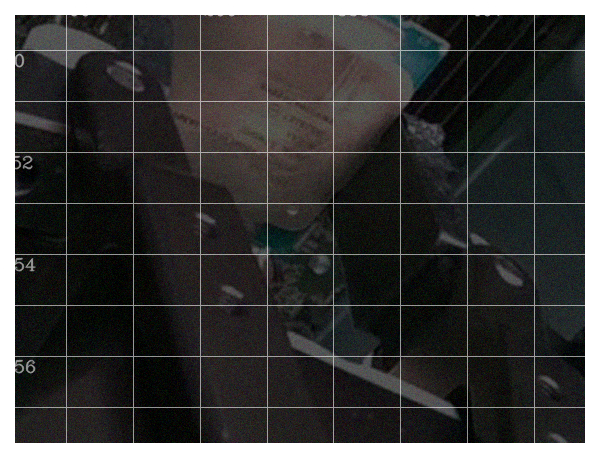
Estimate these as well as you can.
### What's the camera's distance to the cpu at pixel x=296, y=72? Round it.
About 6 inches.

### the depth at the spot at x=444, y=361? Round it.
About 4 inches from the camera.

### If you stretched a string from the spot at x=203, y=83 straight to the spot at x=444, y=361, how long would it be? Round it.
roughly 2 inches

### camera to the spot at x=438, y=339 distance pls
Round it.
The camera is 5 inches from the spot at x=438, y=339.

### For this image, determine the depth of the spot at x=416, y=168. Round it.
Approximately 6 inches.

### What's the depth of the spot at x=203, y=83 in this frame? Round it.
I'd estimate 5 inches.

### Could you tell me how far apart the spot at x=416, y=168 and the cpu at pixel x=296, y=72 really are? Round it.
Best guess: 1 inch.

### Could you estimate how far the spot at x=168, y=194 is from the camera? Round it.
Its depth is about 3 inches.

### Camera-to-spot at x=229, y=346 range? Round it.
It's roughly 3 inches from the lens.

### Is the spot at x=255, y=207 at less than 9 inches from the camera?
Yes.

